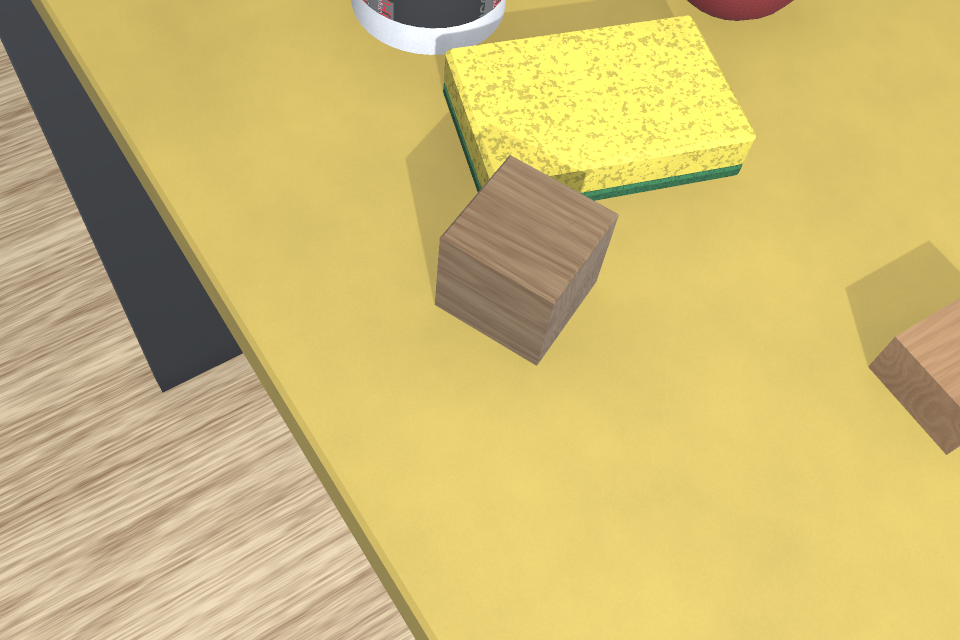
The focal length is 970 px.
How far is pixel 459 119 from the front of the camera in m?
0.387

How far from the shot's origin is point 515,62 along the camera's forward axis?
387 millimetres

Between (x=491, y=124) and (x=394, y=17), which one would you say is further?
(x=394, y=17)

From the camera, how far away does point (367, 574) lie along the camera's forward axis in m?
0.970

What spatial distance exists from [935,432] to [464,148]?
20.4 cm

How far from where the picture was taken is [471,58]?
1.267 ft

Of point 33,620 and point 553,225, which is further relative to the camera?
point 33,620

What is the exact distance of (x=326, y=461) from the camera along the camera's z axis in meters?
0.321

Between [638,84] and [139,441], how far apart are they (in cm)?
79.6

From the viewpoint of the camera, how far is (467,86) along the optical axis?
1.241 feet

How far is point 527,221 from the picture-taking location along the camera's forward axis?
32.2cm

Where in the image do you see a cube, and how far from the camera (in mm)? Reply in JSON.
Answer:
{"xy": [522, 258], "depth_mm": 315}

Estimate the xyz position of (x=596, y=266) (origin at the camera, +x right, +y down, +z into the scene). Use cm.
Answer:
(4.1, -1.9, 34.5)

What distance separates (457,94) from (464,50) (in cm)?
2.0

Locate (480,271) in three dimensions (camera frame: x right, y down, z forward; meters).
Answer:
(0.000, -0.016, 0.318)

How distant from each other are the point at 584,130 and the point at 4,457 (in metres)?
0.853

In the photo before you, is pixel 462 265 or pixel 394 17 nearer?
pixel 462 265

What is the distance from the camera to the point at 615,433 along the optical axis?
334mm
